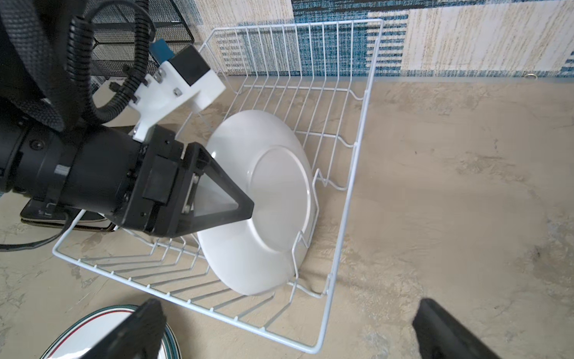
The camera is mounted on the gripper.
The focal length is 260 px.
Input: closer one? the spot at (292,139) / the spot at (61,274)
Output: The spot at (292,139).
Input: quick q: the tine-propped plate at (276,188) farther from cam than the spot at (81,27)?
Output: Yes.
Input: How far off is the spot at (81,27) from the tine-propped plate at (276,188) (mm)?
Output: 202 mm.
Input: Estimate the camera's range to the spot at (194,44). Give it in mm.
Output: 620 mm.
